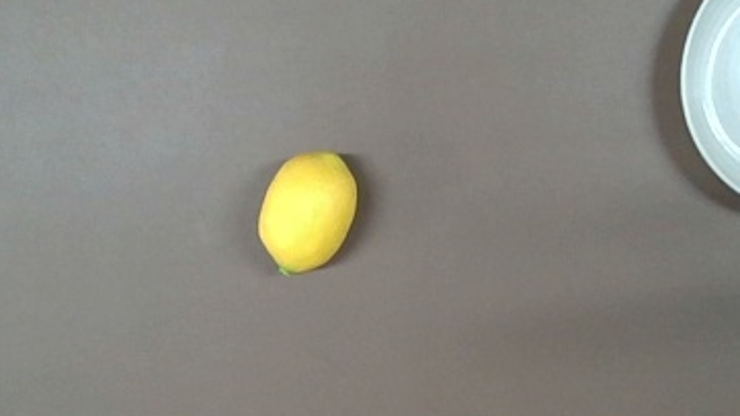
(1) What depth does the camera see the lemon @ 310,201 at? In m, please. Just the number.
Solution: 0.54
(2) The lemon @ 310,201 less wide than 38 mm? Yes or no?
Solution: no
